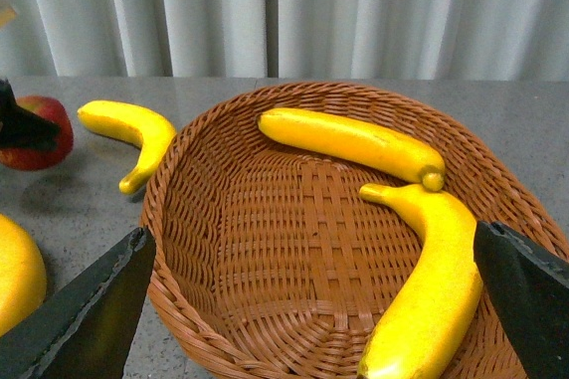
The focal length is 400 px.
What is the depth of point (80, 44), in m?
0.650
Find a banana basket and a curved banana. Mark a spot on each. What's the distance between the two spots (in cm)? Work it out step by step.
Banana basket: at (280, 272), depth ~ 28.0 cm
Curved banana: at (374, 145), depth ~ 36.1 cm
Difference in the image plane ~ 12.5 cm
Depth difference = 36.1 - 28.0 = 8.1 cm
Distance = sqrt(difference in the image plane**2 + depth difference**2) = sqrt(12.5**2 + 8.1**2) = 14.9 cm
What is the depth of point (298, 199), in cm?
35.1
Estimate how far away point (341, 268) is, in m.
0.283
